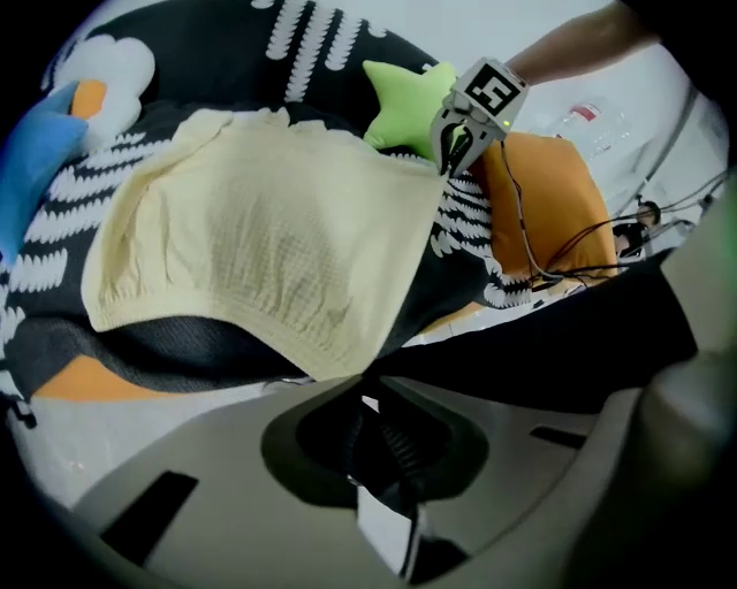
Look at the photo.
What's the range from the camera to the point at (442, 168) in cm? A rough figure will do.
25 centimeters.
What's the range from the camera to the point at (472, 223) in cm? A rough figure will do.
37 centimeters.
What's the range from the camera to the point at (431, 245) in cm? A rough figure will do.
28 centimeters.
What's the range from the camera to the point at (441, 152) in cm? A rough figure will do.
23 centimeters.
What's the range from the camera to the point at (486, 230) in cm? A rough figure will do.
38 centimeters.
What's the range from the camera to the point at (513, 177) in cm? A rough figure will do.
33 centimeters.
How far away does the point at (413, 387) sit from the point where this was shot in cm? A rough figure will do.
9 centimeters.
Estimate, in the real 3D scene, the distance from the point at (441, 152) to the point at (442, 168). (in cm) A rough figure will do.
3 centimeters.
